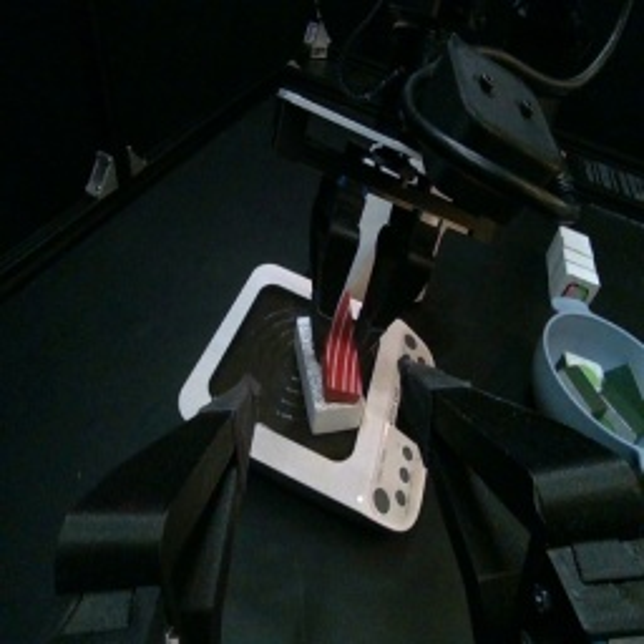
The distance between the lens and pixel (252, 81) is 653 mm.
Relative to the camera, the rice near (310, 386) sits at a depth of 272 mm.
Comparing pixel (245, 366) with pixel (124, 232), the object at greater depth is pixel (124, 232).
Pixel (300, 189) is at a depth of 515 mm.
